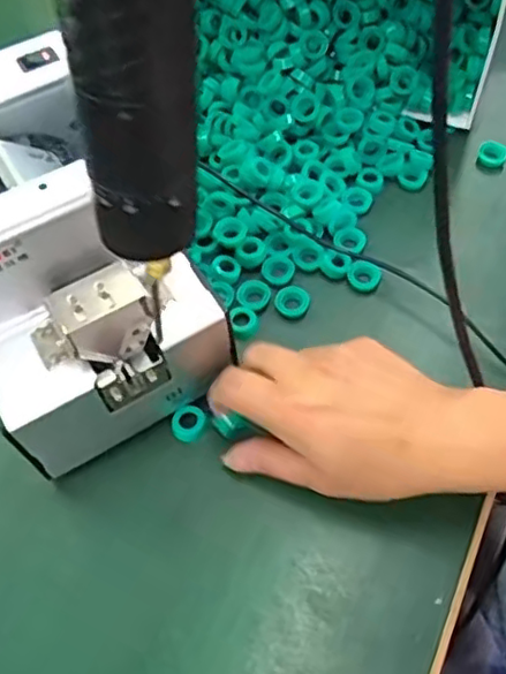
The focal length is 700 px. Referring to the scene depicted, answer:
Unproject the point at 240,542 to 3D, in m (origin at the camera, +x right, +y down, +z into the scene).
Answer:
(-0.006, 0.114, 0.395)

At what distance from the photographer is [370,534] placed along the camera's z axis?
383mm

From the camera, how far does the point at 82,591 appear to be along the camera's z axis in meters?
0.392

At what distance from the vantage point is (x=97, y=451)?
1.378 feet

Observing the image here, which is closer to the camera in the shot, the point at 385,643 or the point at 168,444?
the point at 385,643

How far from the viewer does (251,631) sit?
36.9 centimetres

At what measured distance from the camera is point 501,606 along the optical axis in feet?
1.849

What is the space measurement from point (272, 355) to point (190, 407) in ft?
0.220

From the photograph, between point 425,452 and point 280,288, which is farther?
point 280,288

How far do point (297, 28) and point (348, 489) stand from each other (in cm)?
37.0

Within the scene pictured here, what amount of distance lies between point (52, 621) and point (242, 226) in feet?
0.879

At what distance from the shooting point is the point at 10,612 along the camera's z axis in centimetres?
38.9

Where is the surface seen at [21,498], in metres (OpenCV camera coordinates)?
(-0.133, 0.093, 0.417)

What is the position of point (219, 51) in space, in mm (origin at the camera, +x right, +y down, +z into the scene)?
(-27, -232, 561)

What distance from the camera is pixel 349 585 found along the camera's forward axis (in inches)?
14.65

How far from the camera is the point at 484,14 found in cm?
51.6

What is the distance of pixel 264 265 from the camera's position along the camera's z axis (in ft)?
1.574

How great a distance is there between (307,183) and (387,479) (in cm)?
23.6

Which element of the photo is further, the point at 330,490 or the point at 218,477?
the point at 218,477

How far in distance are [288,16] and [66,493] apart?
39.4cm

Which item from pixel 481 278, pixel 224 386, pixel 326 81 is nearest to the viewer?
pixel 224 386

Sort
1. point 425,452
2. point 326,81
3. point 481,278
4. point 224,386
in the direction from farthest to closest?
point 326,81 > point 481,278 > point 224,386 > point 425,452

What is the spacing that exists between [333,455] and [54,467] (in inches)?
6.51
